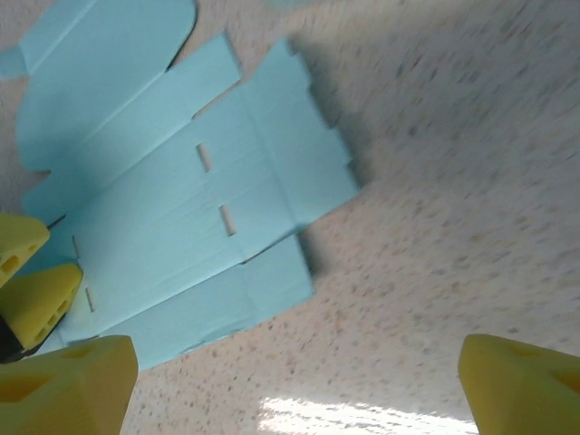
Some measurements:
farther from camera: the point at (385, 304) or the point at (174, 292)?
Answer:
the point at (174, 292)
Where along the depth axis is the point at (255, 15), counting from the camera? Round it. Spell it out.
Answer:
twenty-one centimetres
Guess how far the point at (18, 94) is from the lens. Round it. Spell it out.
Answer:
thirty-three centimetres
From the camera, how far is the point at (285, 359)? Round it. Spell it out.
Answer:
twenty centimetres
Say the depth of the point at (560, 139). Round it. Spell it out.
Answer:
fifteen centimetres
